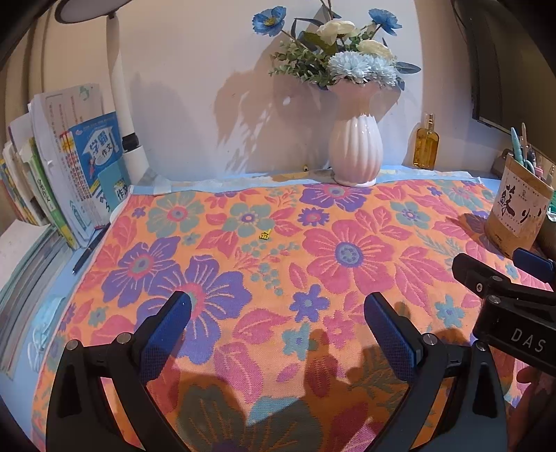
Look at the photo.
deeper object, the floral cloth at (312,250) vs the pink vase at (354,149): pink vase
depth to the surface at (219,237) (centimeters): 24.8
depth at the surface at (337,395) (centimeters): 10.4
